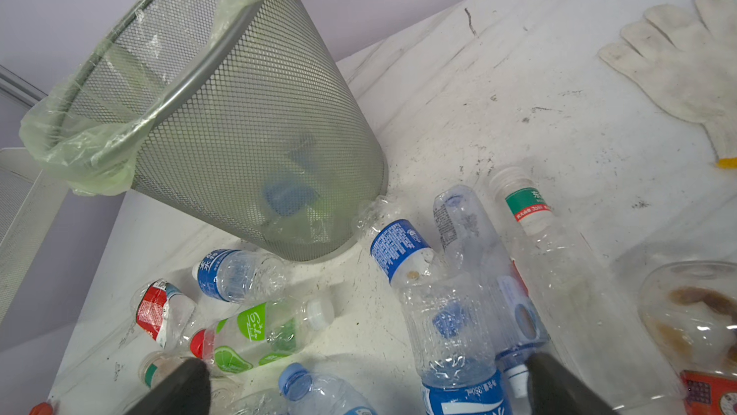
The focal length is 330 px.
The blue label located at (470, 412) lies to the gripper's right.
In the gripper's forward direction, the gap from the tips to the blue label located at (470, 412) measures 82 millimetres.
